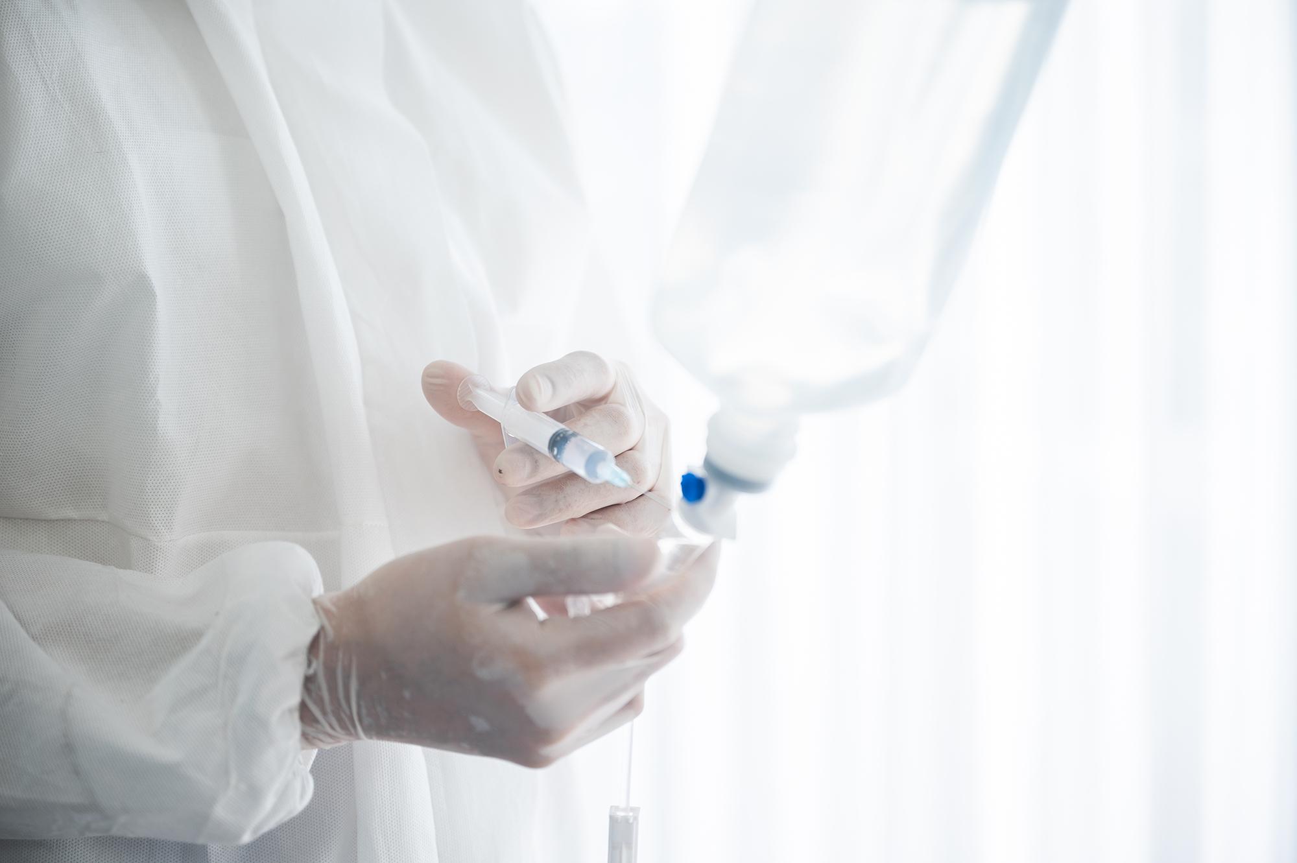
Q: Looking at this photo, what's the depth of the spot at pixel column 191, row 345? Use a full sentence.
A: Measured from the camera, the spot at pixel column 191, row 345 is 0.441 meters away.
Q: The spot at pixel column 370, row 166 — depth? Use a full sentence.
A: The depth of the spot at pixel column 370, row 166 is 0.504 meters.
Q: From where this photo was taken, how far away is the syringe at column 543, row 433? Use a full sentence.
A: Seen from the camera, the syringe at column 543, row 433 lies at a depth of 0.434 meters.
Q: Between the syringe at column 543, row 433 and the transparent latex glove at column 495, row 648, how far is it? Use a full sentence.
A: A straight line from the transparent latex glove at column 495, row 648 to the syringe at column 543, row 433 would be 0.110 meters long.
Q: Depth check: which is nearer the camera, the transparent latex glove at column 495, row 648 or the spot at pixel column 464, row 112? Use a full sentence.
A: Of the two, the transparent latex glove at column 495, row 648 and the spot at pixel column 464, row 112, the one nearest the camera is the transparent latex glove at column 495, row 648.
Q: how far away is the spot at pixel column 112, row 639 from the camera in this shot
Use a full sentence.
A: The depth of the spot at pixel column 112, row 639 is 0.371 meters.
